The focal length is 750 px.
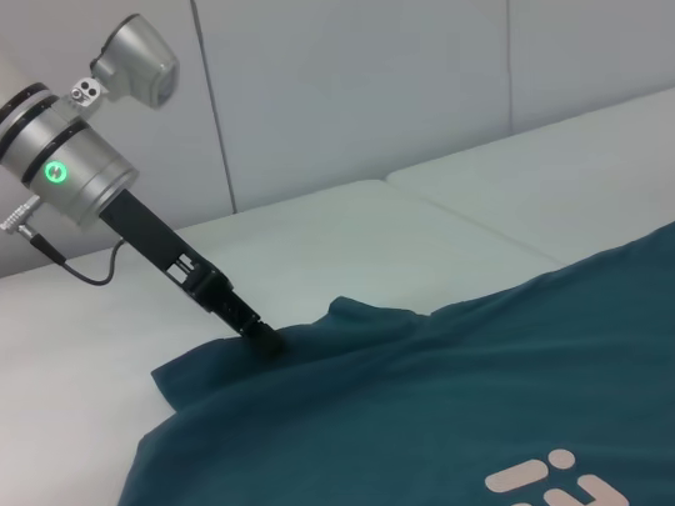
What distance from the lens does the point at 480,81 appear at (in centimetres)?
106.8

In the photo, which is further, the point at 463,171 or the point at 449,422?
the point at 463,171

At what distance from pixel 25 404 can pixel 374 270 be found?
0.328m

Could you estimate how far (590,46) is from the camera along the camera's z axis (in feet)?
3.674

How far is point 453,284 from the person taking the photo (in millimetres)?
688

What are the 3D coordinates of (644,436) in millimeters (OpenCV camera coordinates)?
(178, 106, 439)

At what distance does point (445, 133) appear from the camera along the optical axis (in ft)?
3.531

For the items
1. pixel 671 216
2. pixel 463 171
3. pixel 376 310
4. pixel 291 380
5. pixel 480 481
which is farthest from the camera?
pixel 463 171

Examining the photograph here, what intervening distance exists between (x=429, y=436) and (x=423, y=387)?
0.050 m

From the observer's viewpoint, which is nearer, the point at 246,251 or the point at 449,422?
the point at 449,422

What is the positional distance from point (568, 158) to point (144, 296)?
1.816ft

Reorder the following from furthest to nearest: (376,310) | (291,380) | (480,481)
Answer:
(376,310)
(291,380)
(480,481)

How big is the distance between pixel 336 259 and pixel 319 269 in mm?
26

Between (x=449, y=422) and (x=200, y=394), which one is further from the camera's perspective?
(x=200, y=394)

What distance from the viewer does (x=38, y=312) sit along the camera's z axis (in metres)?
0.756

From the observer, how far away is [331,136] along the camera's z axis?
1.005 m

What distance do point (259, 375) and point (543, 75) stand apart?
747 mm

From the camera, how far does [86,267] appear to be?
0.858 metres

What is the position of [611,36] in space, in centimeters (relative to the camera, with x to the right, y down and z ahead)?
(40.7, -32.1, 112.7)

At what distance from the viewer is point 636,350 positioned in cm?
52.1

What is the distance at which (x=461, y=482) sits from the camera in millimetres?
425

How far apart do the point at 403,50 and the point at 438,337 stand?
54.7 centimetres

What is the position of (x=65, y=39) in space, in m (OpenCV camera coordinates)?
(-0.289, -0.228, 0.820)
